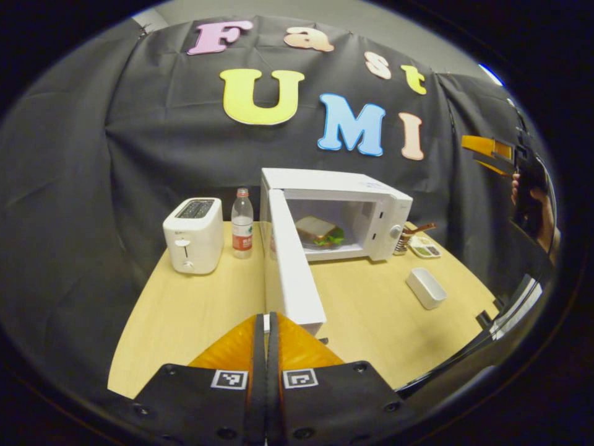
**Question:** I'd like the distance from the camera to the spot at pixel <401, 217>.
[a] 57 cm
[b] 103 cm
**Answer:** a

**Question:** What depth does the camera see the spot at pixel <118, 124> at?
[a] 70 cm
[b] 45 cm
**Answer:** b

**Question:** From the camera's point of view, is the spot at pixel <359, 330> more than 60 cm away?
[a] No
[b] Yes
**Answer:** a

**Question:** Estimate the true distance between the spot at pixel <367, 306> and the spot at pixel <118, 124>.
[a] 59 cm
[b] 31 cm
[c] 114 cm
**Answer:** c

**Question:** what depth is the spot at pixel <367, 306> at
[a] 28 cm
[b] 46 cm
**Answer:** b

**Question:** Now find how far the spot at pixel <177, 108> is from the spot at pixel <359, 330>.
[a] 48 cm
[b] 100 cm
[c] 23 cm
**Answer:** b

**Question:** What's the camera's distance to the spot at pixel <135, 237>?
[a] 108 cm
[b] 172 cm
[c] 68 cm
**Answer:** c

